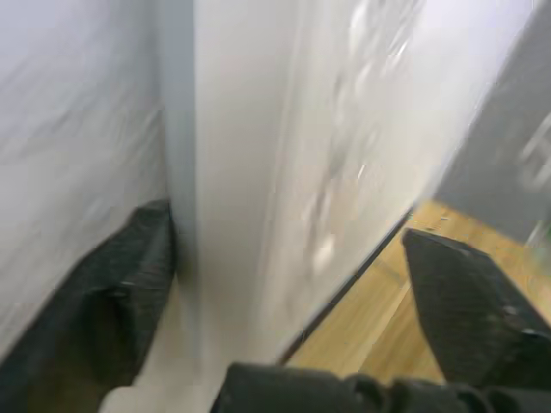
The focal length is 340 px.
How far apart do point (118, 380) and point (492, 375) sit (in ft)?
0.253

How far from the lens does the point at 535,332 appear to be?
61 mm

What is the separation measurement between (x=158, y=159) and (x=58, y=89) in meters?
0.027

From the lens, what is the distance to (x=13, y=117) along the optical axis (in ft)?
0.220

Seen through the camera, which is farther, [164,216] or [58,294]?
[164,216]

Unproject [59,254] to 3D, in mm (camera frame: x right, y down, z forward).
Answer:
(-54, 12, 84)

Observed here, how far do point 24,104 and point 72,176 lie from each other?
0.060 ft

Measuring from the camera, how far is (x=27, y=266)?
7.9cm

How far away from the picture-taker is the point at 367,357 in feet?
1.054

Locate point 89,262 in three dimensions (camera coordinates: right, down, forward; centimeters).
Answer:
(-3.7, 1.2, 6.8)

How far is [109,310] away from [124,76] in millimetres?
52

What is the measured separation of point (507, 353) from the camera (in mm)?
64

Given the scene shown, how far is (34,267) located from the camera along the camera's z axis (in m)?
0.081

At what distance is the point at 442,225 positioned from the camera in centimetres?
48.9

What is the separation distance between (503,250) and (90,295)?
515 millimetres

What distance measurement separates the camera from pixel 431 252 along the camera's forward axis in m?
0.089

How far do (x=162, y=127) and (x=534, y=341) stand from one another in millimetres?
92

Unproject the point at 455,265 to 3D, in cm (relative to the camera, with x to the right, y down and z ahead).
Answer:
(4.2, 1.4, 7.9)

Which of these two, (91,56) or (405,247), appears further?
(405,247)

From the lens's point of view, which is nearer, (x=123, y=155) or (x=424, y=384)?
(x=424, y=384)

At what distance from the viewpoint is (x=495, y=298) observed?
6.7 cm
